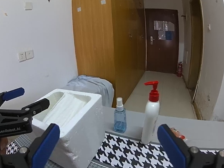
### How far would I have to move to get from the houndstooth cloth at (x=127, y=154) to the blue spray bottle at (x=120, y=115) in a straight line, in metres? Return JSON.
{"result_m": 0.127}

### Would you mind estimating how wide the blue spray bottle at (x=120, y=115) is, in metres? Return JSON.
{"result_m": 0.039}

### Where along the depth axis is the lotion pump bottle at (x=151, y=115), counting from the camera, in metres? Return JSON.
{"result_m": 0.295}

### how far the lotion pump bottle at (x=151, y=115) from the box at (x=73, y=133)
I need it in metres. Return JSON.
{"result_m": 0.199}

